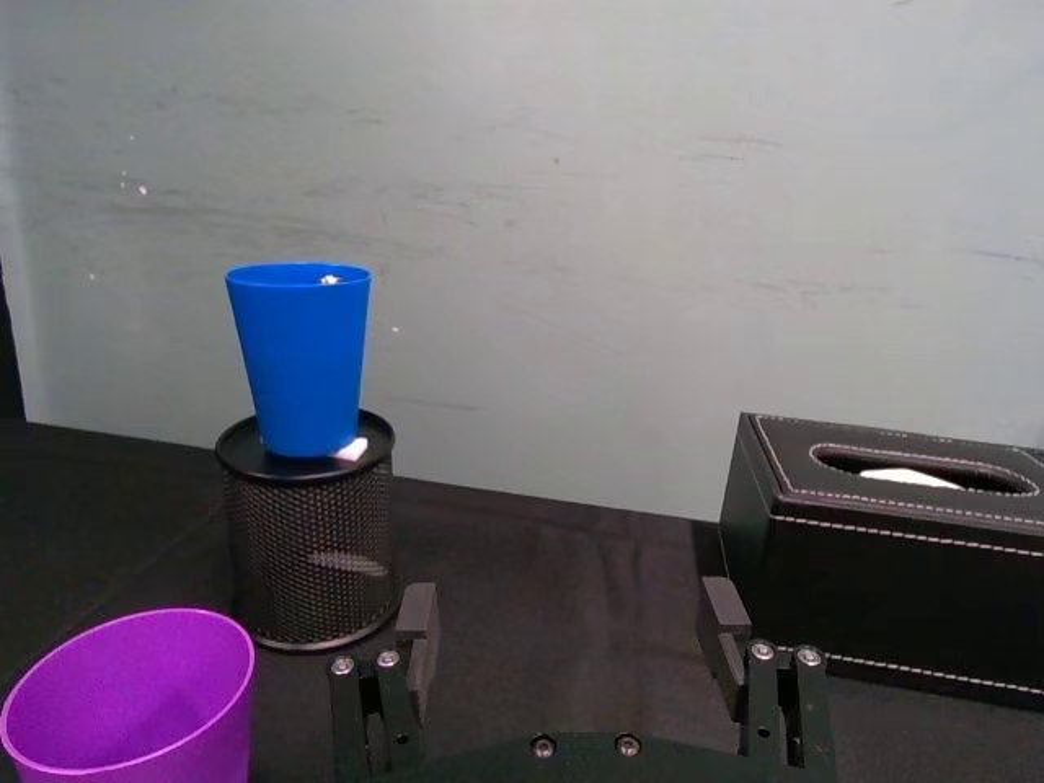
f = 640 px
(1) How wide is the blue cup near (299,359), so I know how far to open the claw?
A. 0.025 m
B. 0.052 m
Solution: B
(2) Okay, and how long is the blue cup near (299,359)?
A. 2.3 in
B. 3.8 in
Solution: B
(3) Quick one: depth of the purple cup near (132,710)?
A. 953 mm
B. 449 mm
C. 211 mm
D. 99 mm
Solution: C
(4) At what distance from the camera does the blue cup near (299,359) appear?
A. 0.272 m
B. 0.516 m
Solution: A
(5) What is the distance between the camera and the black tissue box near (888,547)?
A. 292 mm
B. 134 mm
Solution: A
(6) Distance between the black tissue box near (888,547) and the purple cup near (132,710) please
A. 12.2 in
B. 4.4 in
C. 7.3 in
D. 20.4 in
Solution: A
